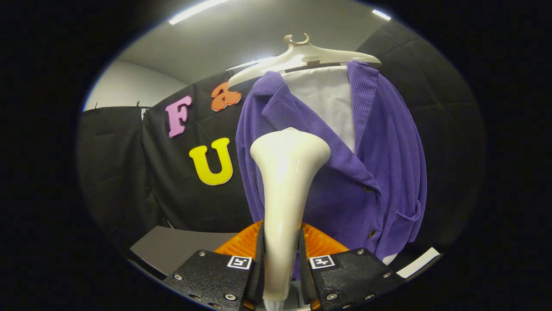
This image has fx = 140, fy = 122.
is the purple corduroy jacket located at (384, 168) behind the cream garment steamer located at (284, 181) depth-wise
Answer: Yes
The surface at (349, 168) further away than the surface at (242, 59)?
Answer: No
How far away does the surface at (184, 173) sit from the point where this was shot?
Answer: 82.3 cm
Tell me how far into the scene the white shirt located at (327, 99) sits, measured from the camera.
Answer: 21.5 cm
